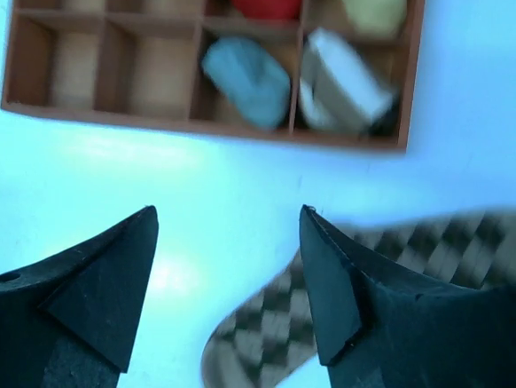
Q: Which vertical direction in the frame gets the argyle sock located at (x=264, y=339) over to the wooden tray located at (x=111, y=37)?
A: up
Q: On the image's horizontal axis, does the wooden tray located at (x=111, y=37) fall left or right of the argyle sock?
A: left
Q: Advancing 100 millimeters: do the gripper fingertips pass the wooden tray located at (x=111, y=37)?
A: no
